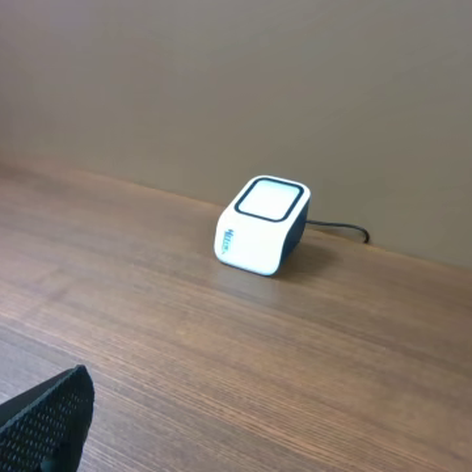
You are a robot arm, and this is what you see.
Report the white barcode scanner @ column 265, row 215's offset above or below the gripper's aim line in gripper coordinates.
down: 0.124 metres
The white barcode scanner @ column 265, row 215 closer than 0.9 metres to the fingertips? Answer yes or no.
yes
